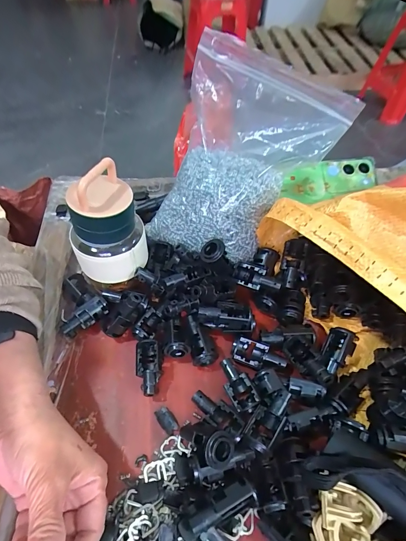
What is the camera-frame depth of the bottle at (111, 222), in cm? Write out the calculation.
Edges: (87, 171), (125, 282)
True span across the view ≈ 11.9 cm
Apparent span = sqrt((125 - 87)^2 + (282 - 171)^2) = 117 px
Focal length ≈ 290 px
Distance from the camera = focal length * true span / apparent span = 290 * 11.9 / 117 = 29.5 cm
